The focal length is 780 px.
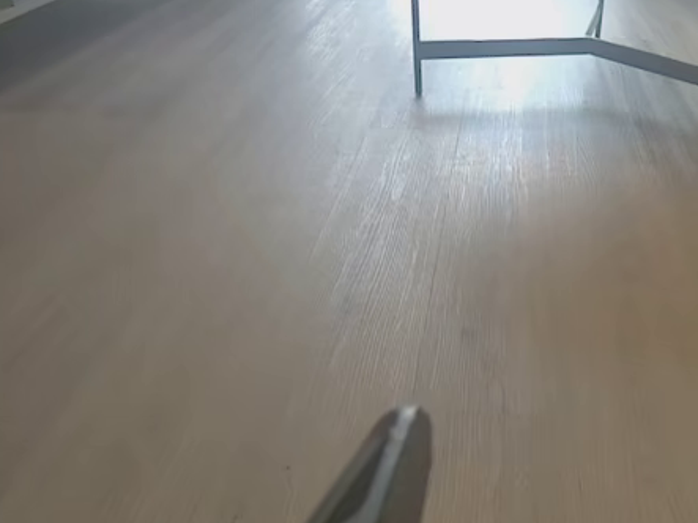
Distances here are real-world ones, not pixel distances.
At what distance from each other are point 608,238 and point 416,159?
0.446 metres

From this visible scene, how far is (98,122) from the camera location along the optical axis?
5.752 ft

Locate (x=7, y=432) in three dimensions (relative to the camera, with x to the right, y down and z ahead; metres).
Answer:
(-0.345, 0.182, 0.937)

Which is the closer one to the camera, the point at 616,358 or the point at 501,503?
the point at 501,503

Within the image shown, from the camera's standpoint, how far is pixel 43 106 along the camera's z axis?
1.842 m

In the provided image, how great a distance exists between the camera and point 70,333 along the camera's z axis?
108.9 cm

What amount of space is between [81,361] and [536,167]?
81.4 centimetres

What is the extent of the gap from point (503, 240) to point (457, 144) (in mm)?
403

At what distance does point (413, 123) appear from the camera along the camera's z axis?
167.4cm

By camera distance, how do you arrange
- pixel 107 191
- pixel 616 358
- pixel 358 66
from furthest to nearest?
pixel 358 66 > pixel 107 191 > pixel 616 358

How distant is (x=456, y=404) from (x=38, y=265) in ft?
2.184

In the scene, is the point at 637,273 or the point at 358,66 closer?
the point at 637,273

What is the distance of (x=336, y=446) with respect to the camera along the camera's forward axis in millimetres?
840

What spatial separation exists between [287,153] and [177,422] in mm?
747

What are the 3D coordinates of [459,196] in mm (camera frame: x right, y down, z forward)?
(183, -115, 1347)

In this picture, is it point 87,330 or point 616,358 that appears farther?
point 87,330

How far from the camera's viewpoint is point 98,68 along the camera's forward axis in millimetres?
2053

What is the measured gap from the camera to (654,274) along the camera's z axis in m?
1.067

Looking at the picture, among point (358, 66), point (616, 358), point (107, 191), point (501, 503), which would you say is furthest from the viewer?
point (358, 66)

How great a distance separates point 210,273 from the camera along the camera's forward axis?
119.3cm

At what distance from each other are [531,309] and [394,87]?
986 mm

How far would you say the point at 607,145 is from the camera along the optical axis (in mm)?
1514

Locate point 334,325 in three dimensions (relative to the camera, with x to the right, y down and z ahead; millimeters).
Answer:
(-17, 81, 1040)
